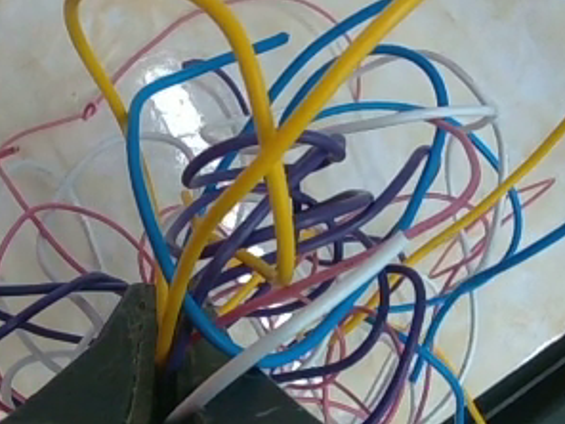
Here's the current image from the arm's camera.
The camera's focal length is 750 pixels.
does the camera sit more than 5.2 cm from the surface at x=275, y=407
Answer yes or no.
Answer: yes
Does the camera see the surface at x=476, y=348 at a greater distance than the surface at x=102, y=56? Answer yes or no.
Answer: yes
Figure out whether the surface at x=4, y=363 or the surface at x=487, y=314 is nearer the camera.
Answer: the surface at x=4, y=363
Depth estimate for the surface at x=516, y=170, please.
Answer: 27.7 cm
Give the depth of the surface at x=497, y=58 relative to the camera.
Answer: 28.0 cm
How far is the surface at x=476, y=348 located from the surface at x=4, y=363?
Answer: 16.3 cm
